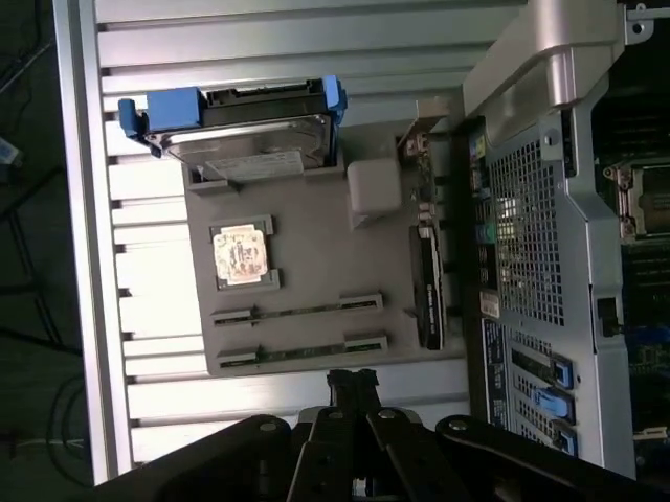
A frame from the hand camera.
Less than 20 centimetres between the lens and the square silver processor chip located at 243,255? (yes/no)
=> No.
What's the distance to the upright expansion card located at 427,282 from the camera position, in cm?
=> 29.2 centimetres from the camera.
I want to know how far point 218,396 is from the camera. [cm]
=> Looks like 37.0 centimetres.
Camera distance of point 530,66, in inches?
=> I'd estimate 8.9 inches.
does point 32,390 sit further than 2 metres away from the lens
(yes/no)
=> No.
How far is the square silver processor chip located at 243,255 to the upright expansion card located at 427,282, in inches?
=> Close to 6.1 inches.
